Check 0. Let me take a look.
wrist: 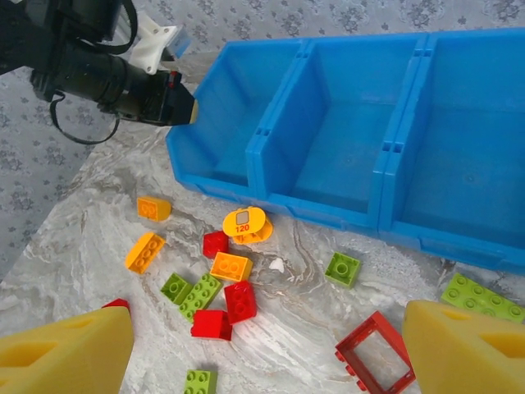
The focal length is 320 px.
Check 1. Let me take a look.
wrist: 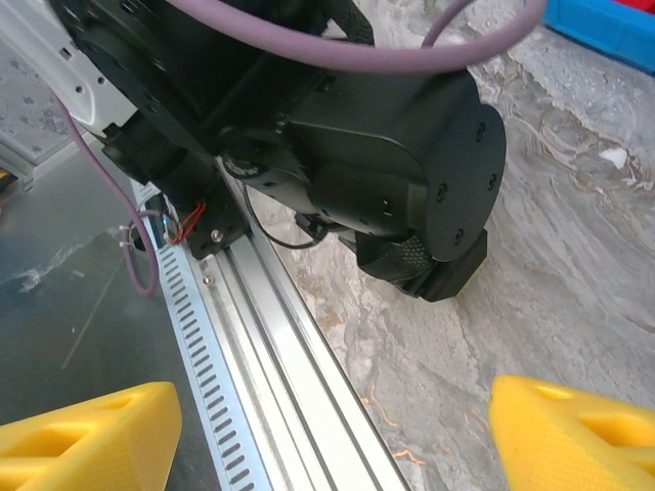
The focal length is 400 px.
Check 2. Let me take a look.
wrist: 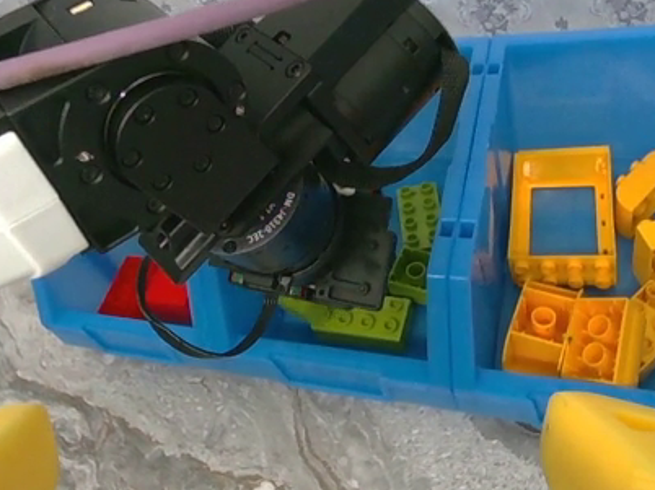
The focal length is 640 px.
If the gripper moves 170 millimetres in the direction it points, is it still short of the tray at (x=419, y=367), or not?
yes

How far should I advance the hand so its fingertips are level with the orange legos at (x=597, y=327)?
219 millimetres

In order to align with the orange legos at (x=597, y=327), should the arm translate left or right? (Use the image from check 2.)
right

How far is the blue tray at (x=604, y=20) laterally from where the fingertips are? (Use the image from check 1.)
239 millimetres right

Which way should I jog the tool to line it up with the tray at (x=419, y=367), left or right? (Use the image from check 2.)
right

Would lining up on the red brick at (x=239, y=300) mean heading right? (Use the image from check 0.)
no

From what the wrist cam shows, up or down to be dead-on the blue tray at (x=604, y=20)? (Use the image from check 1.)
up

